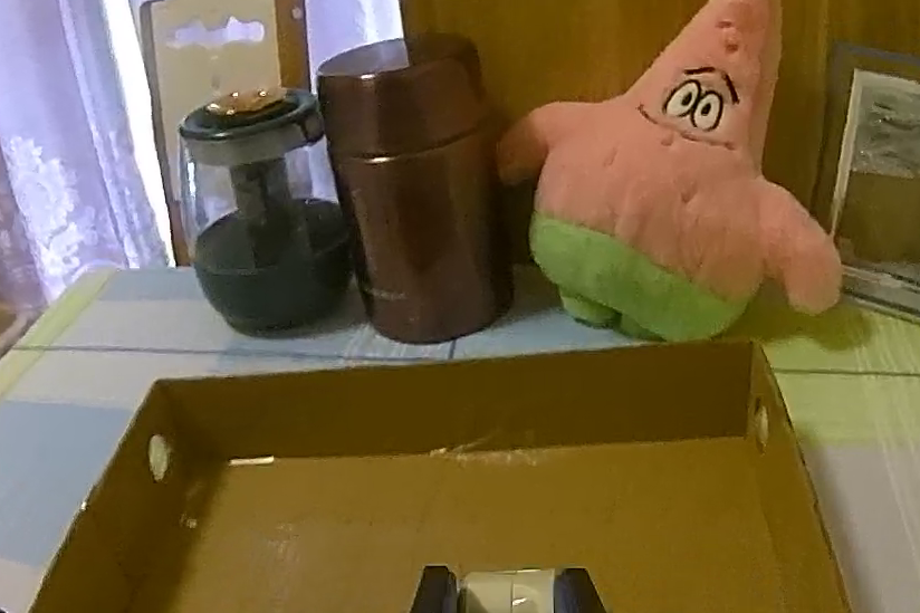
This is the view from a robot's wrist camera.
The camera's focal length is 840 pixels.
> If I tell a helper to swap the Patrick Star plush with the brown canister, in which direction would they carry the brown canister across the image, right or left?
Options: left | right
right
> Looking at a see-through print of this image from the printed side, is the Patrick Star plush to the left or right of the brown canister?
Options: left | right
right
